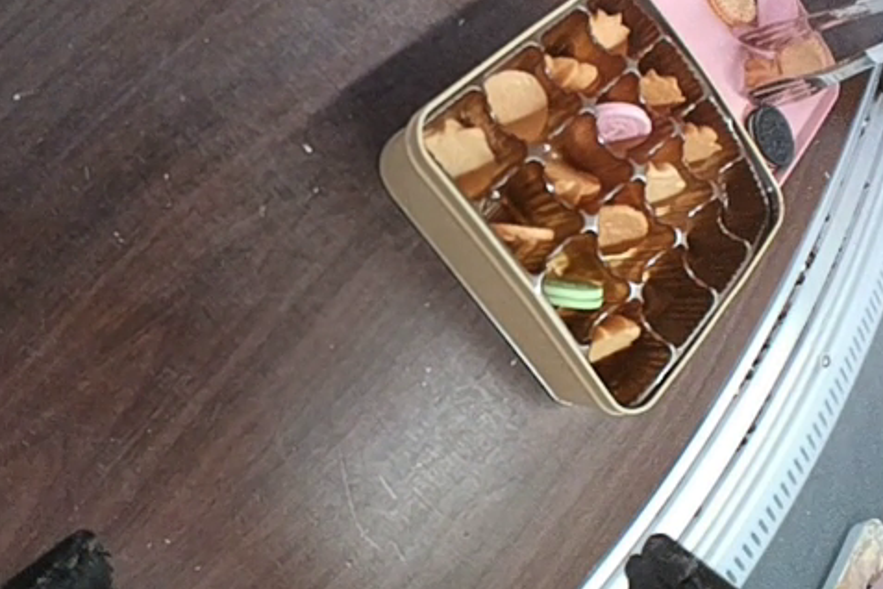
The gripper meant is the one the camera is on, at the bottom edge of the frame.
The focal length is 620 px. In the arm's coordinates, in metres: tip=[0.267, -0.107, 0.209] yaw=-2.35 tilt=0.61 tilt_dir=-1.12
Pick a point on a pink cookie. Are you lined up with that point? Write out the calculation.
Pink cookie: pixel (621, 121)
Spot straight below the gripper: (273, 425)
Gap right in the image ≈ 0.173 m
Gap up in the image ≈ 0.154 m
Image right, in the arm's axes = (cos(yaw), sin(yaw)) = (cos(-2.35), sin(-2.35)) = (-0.703, -0.711)
Image up, in the arm's axes = (-sin(yaw), cos(yaw)) = (0.711, -0.703)
Move = gap right · image right + gap up · image up = 0.173 · (-0.703, -0.711) + 0.154 · (0.711, -0.703) = (-0.012, -0.231) m
New position = tip + move = (0.267, -0.107) + (-0.012, -0.231) = (0.255, -0.338) m
Distance to move = √((-0.012)² + (-0.231)²) = 0.231 m
Lined up (within 0.02 m)? 0.231 ≥ 0.02, so no
